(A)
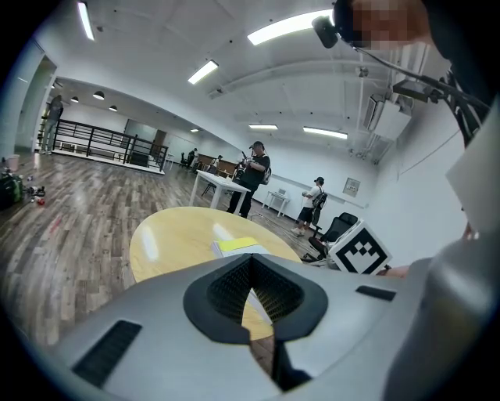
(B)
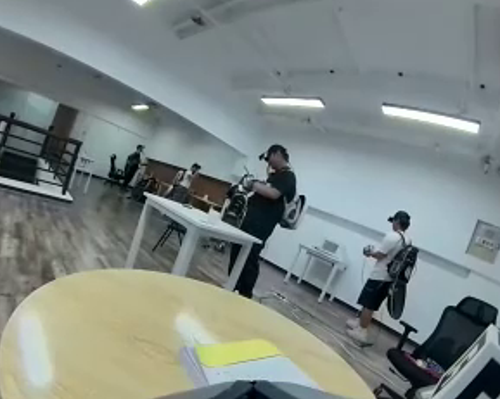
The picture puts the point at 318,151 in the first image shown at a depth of 13.1 ft.
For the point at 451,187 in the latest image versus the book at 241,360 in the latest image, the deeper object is the point at 451,187 in the latest image.
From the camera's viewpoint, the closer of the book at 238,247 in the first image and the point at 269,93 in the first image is the book at 238,247 in the first image.
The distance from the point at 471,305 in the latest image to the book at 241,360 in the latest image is 7.5 ft.
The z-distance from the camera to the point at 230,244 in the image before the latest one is 1.1 ft.
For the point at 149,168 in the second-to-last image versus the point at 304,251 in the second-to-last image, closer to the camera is the point at 304,251 in the second-to-last image.
